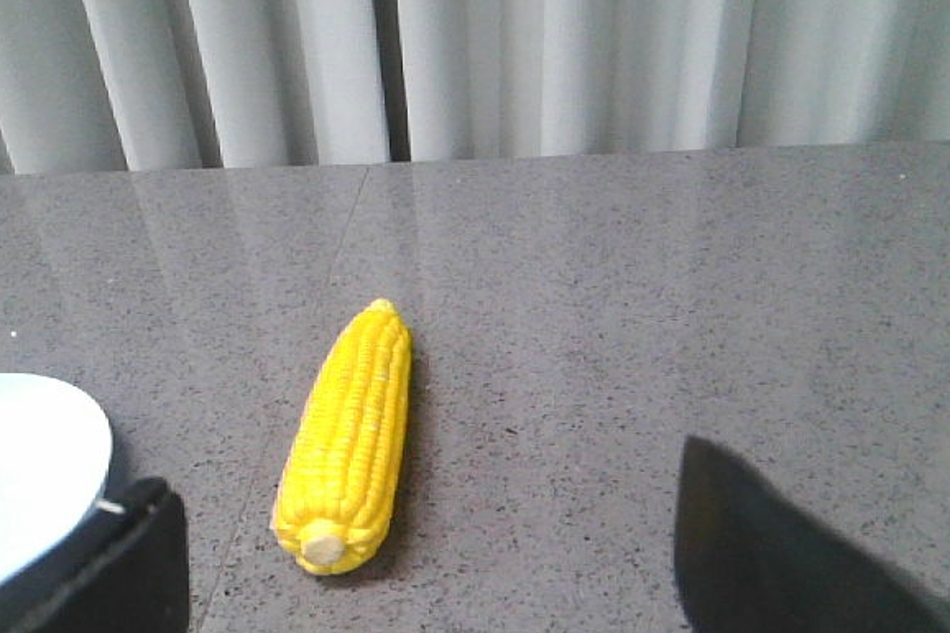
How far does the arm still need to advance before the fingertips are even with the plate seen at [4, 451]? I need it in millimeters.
263
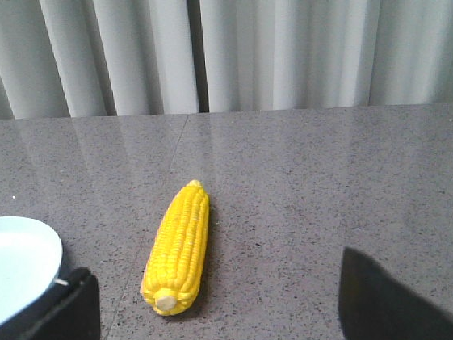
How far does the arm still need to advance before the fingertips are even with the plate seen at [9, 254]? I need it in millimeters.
263
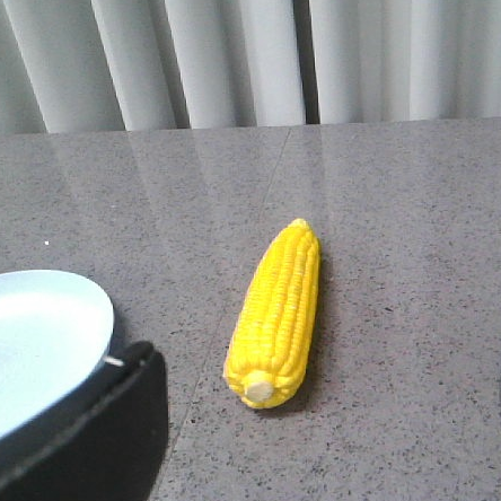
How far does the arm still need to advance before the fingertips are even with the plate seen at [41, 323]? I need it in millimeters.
262
